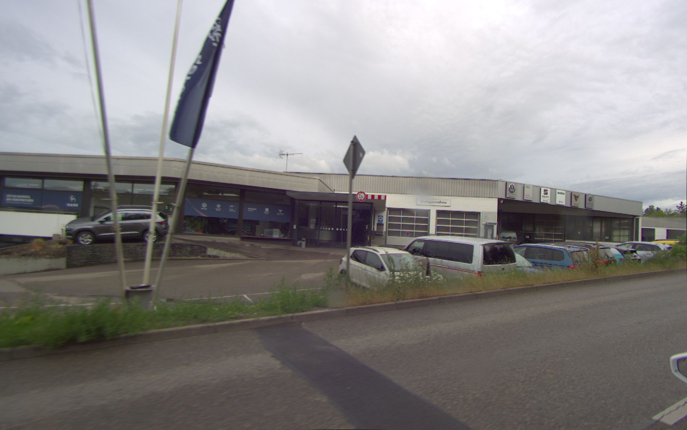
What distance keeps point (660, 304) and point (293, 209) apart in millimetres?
20008

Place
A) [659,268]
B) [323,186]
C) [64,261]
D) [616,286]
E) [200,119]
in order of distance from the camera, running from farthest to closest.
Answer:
1. [323,186]
2. [64,261]
3. [659,268]
4. [616,286]
5. [200,119]

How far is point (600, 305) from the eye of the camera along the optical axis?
644 cm

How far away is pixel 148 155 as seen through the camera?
19.3 m

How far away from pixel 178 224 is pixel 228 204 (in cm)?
308

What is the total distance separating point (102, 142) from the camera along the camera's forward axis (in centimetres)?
604

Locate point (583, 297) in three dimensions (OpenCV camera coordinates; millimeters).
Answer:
(4741, 1536, 7031)

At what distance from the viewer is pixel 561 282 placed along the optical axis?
8656mm

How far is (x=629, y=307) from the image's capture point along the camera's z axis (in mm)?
6262

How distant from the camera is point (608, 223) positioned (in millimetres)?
36795

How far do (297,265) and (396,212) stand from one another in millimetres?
14753

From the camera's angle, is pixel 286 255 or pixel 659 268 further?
pixel 286 255

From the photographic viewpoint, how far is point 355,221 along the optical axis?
146 ft

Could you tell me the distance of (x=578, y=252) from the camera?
1018 centimetres

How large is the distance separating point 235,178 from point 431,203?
15889 millimetres

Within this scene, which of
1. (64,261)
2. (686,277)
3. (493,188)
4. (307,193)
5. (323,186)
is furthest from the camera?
(493,188)

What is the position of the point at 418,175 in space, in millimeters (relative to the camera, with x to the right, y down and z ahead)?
(5988, -3365, 29046)

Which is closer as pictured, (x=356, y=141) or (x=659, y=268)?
(x=356, y=141)

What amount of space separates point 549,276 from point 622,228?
36.5m

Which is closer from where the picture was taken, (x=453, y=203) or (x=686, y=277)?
(x=686, y=277)

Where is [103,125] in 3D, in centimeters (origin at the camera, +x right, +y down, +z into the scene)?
(-416, -151, 603)

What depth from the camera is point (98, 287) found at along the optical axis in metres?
11.2

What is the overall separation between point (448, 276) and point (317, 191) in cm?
1453
